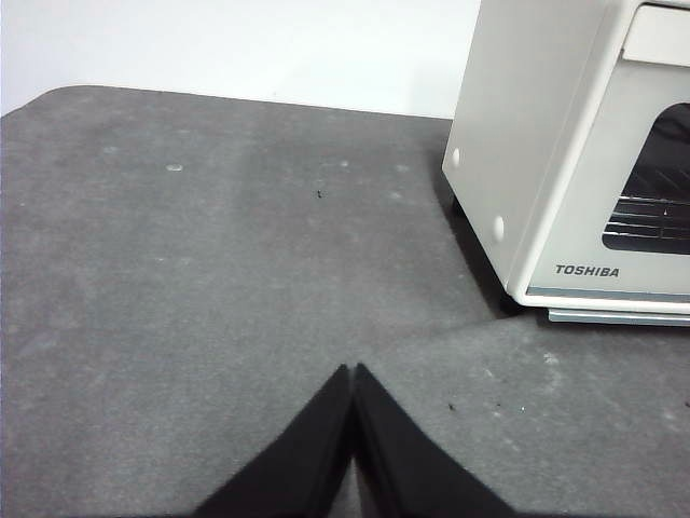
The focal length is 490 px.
Does the oven near <539, 139> lie beyond 60 cm of the camera? Return a boolean. -> false
If I'm looking through this camera, how far away is pixel <202, 246>? -> 36.8 cm
Given pixel <254, 440> and pixel <281, 346>, return the one closer to the camera. -> pixel <254, 440>
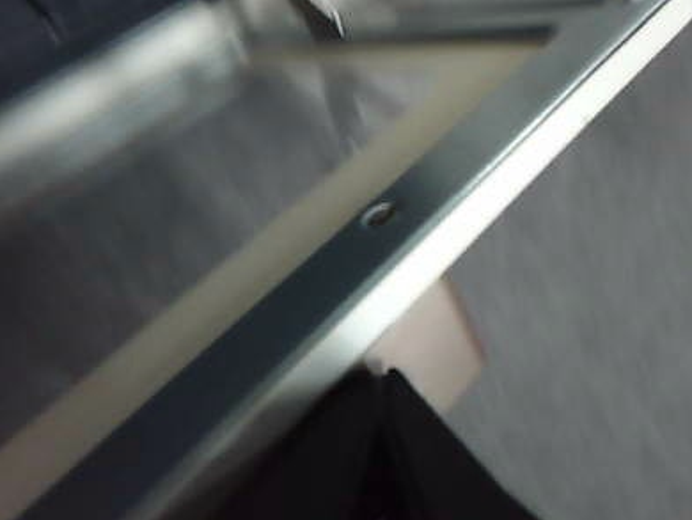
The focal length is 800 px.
Does pixel <629, 47> lie beyond 20 cm of the camera? Return a boolean. -> false
If I'm looking through this camera, how far away is pixel <144, 80>? -> 29.2 cm
Given pixel <412, 299> and pixel <501, 235>, return the one closer to the camera. -> pixel <412, 299>
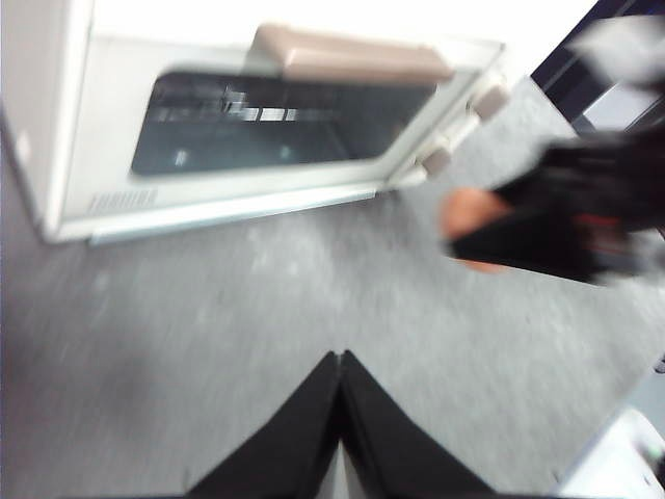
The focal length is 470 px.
Does pixel <527, 347> lie beyond 70 cm of the camera? Return a boolean. -> false
If I'm looking through this camera, how far away is the oven near <105, 203>? -> 28.4 cm
Given pixel <503, 373> and pixel <187, 296>, return the one closer to the camera. -> pixel <187, 296>
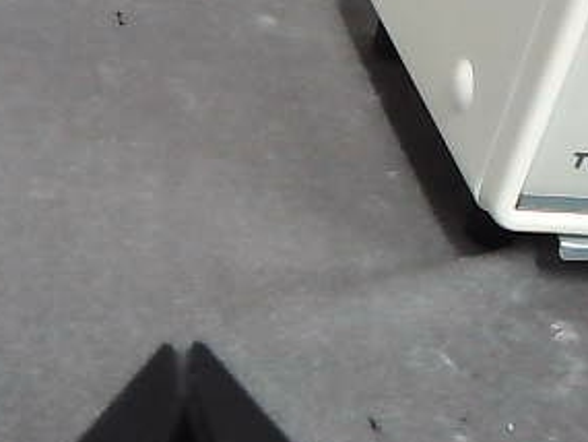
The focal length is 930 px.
Does pixel <374, 259> lie beyond 10 cm of the camera? Return a boolean. -> true
If I'm looking through this camera, how far away is pixel <343, 325>? -> 30.9 cm
Given pixel <15, 162> and pixel <322, 81>, return the one closer to the camera. -> pixel <15, 162>
